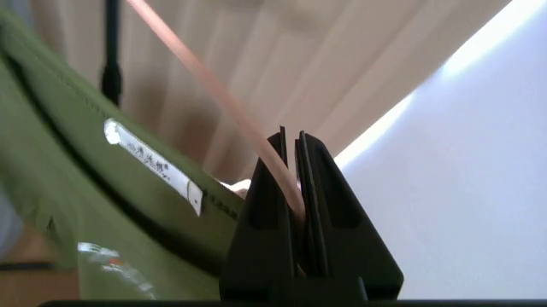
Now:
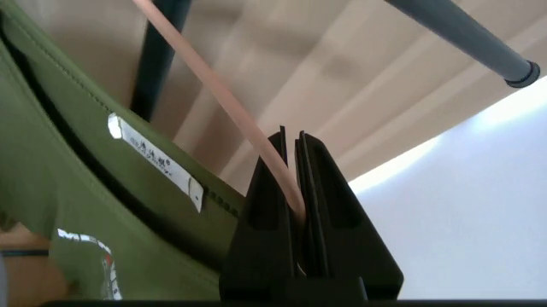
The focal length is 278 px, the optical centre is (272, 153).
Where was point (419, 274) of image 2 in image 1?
[407, 228]
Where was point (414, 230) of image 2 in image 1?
[399, 186]
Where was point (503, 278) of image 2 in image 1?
[481, 215]
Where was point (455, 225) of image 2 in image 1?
[435, 173]
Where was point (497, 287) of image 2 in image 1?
[477, 225]
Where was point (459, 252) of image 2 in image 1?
[440, 199]
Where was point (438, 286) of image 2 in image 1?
[425, 237]
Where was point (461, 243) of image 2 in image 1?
[441, 189]
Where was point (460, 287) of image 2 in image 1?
[444, 233]
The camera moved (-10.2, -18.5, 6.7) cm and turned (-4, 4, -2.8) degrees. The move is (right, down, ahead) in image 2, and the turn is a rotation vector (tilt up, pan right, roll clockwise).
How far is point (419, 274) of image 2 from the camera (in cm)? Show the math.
Same point in image 1: (407, 228)
Lens distortion: small
Corrected for the turn = (407, 228) rotated by (4, -4, 2.8) degrees = (379, 211)
Disparity in y = 211 - 274 = -63 px
Pixels from centre = 211 - 153 = 58 px
Depth = (focal length * move down - pixels from centre * move ahead) / disparity = (278 * (-18.5) - 58 * 6.7) / (-63) = (-5143 - 388.6) / (-63) = -5531.6 / (-63) = 87.8 cm
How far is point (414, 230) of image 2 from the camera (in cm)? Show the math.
Same point in image 1: (399, 186)
Lens distortion: small
Corrected for the turn = (399, 186) rotated by (4, -4, 2.8) degrees = (374, 171)
Disparity in y = 171 - 230 = -59 px
Pixels from centre = 171 - 153 = 18 px
Depth = (focal length * move down - pixels from centre * move ahead) / disparity = (278 * (-18.5) - 18 * 6.7) / (-59) = (-5143 - 120.6) / (-59) = -5263.6 / (-59) = 89.2 cm
